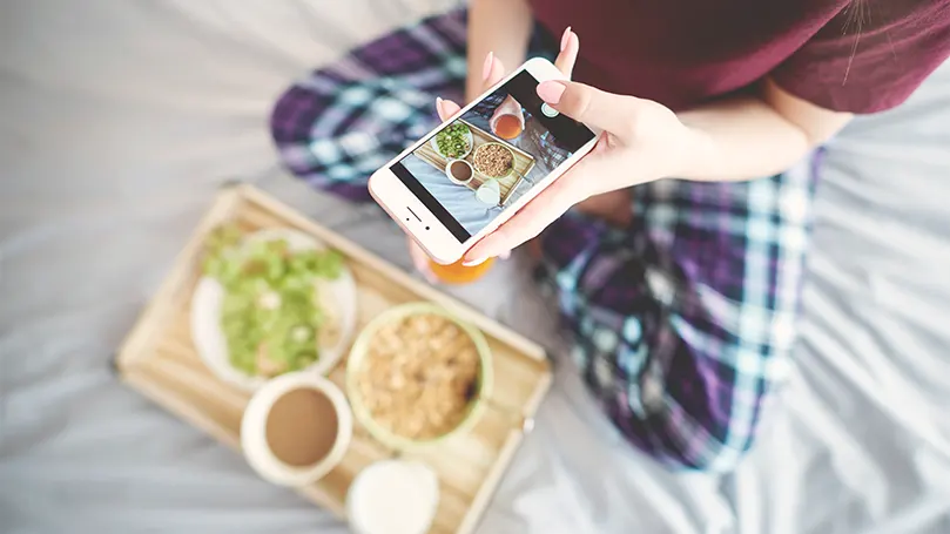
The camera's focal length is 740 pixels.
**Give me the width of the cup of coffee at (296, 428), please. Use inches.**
Around 3.9 inches

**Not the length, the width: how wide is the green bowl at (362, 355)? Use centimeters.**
Around 13.7 centimeters

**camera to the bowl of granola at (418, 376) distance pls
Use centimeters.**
Around 71.3 centimeters

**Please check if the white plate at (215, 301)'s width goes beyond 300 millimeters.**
No

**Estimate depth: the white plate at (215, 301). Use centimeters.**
Around 75.3 centimeters

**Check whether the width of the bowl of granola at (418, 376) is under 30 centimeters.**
Yes

